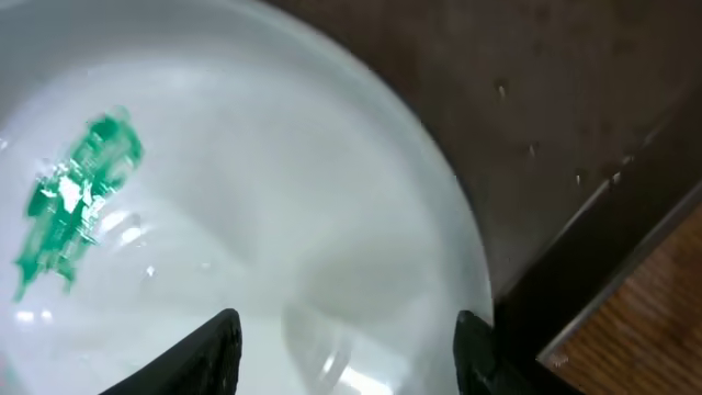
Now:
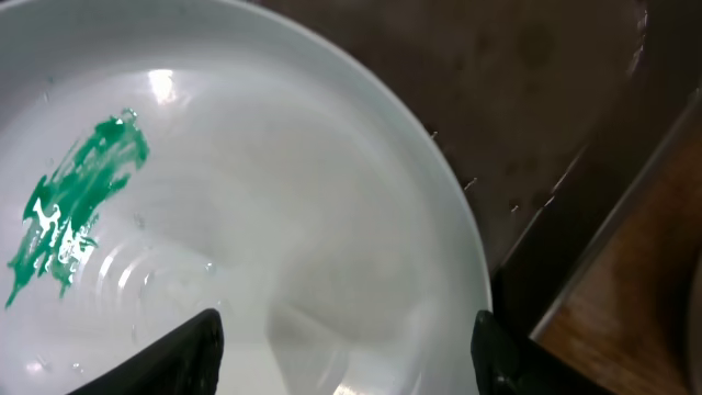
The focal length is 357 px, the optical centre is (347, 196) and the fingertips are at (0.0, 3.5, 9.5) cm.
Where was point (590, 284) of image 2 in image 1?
[646, 267]
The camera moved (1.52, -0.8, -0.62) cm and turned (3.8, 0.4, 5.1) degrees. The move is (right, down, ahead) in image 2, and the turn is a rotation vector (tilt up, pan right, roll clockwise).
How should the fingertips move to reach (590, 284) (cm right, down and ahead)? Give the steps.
In image 1: (646, 267)
Lens distortion: small
Corrected for the turn = (646, 267) rotated by (-3.8, -0.4, -5.1) degrees = (652, 264)
Parallax in x = 652 - 590 = 62 px
Pixels from centre = 652 - 347 = 305 px
Depth = (focal length × move right - pixels from centre × move ahead) / parallax = (357 × 1.52 - 305 × (-0.62)) / 62 = (542.64 - (-189.1)) / 62 = 731.74 / 62 = 11.8 cm
Right of the camera = (x - centre x) × depth / focal length = (590 - 347) × 11.8 / 357 = 8.0 cm
Down from the camera = (y - centre y) × depth / focal length = (284 - 196) × 11.8 / 357 = 2.9 cm
Offset = (right, down, depth) - fingertips = (8.0, 2.9, 11.8) - (0.0, 3.5, 9.5) = (8.0, -0.6, 2.3) cm
Between the fingers? no
